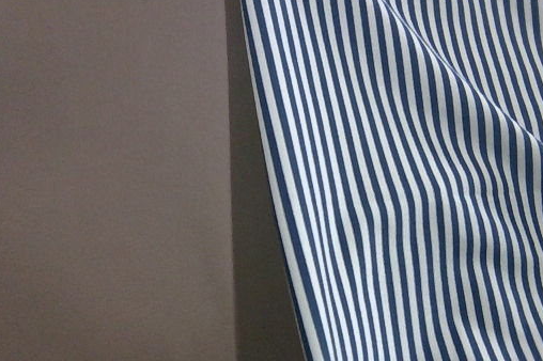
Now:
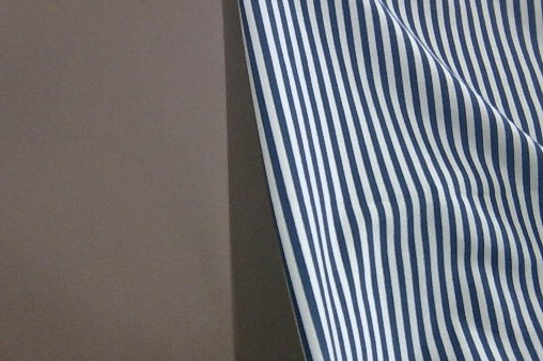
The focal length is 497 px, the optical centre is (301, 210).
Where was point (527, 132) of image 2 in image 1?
[529, 131]
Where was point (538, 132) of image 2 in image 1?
[540, 131]
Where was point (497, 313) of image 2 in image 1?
[499, 312]
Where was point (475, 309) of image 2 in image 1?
[477, 308]
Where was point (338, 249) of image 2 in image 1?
[339, 247]
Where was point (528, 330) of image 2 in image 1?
[530, 329]
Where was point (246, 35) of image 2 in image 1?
[247, 34]
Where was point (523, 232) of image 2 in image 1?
[525, 231]
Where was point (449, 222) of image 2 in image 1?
[451, 221]
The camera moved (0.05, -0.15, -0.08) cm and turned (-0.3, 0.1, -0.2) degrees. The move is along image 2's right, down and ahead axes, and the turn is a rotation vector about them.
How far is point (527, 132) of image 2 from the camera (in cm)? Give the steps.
In image 1: (529, 131)
Lens distortion: small
Corrected for the turn = (529, 131) rotated by (0.3, -0.1, 0.2) degrees = (528, 129)
Parallax in y = 129 − 132 = -3 px, too small to triangulate
Depth by eye ≈ 23.8 cm
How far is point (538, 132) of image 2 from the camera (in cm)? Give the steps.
In image 1: (540, 131)
Lens distortion: small
Corrected for the turn = (540, 131) rotated by (0.3, -0.1, 0.2) degrees = (539, 129)
Parallax in y = 129 − 132 = -3 px, too small to triangulate
Depth by eye ≈ 24.1 cm
